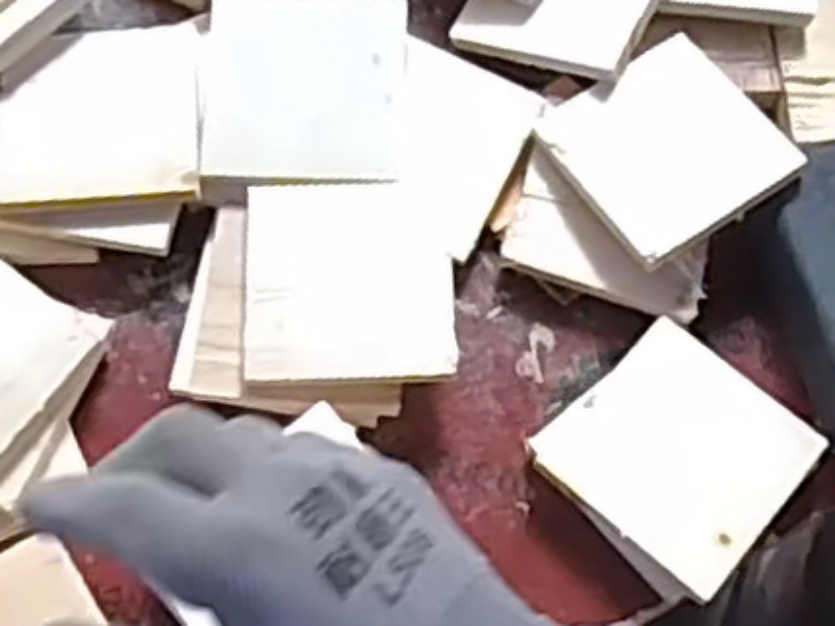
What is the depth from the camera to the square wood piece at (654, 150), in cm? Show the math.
Edges: (587, 206), (743, 93)
Actual size parallel to the image plane ≈ 8.9 cm
Size in pixels = sqrt((743 - 587)^2 + (206 - 93)^2) = 193 px
Focal length ≈ 1260 px
Distance = focal length * actual size / size in pixels = 1260 * 8.9 / 193 = 58.1 cm
